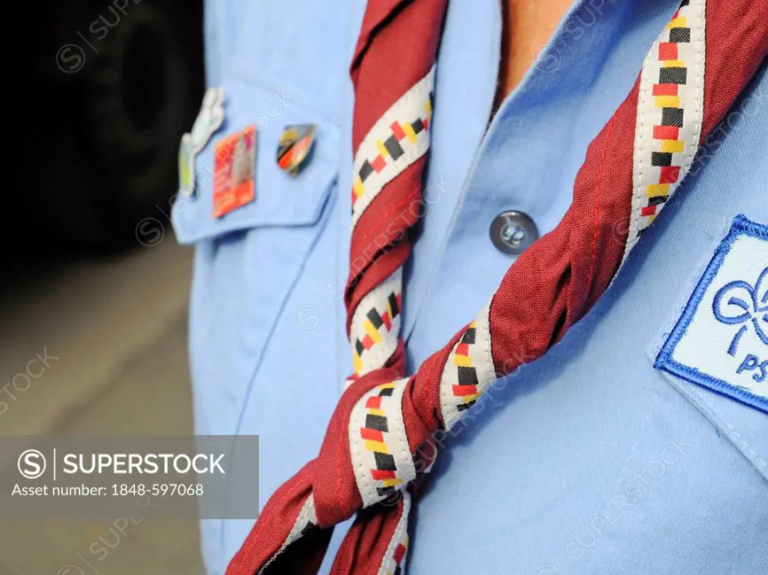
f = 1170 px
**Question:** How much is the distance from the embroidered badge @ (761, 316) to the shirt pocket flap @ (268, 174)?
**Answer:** about 17.5 centimeters

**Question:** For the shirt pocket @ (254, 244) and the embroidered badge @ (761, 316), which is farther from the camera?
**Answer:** the shirt pocket

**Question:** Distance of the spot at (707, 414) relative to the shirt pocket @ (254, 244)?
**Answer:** about 16.5 centimeters

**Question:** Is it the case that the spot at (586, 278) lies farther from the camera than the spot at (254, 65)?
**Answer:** no

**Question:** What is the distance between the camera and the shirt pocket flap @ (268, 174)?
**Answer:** about 38.2 centimeters

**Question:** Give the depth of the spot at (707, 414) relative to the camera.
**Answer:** about 28.0 centimeters

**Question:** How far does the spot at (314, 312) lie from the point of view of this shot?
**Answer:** about 35.9 centimeters

